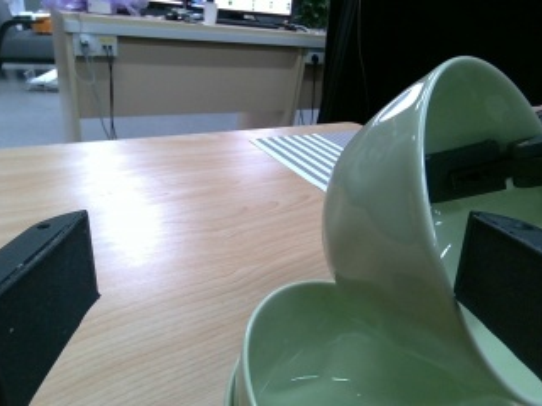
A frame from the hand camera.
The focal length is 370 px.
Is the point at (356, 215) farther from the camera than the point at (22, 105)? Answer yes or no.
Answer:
No.
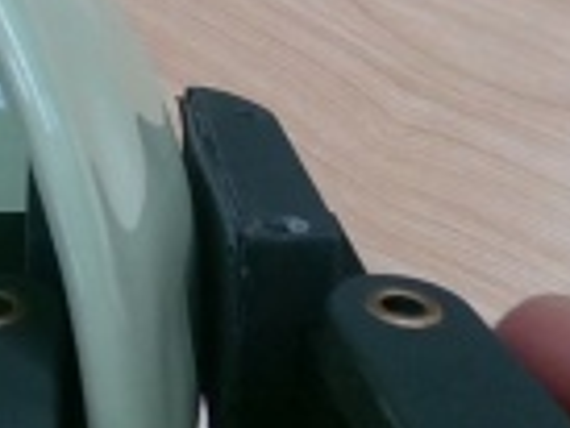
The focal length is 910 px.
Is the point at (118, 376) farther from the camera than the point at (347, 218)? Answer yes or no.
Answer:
No.
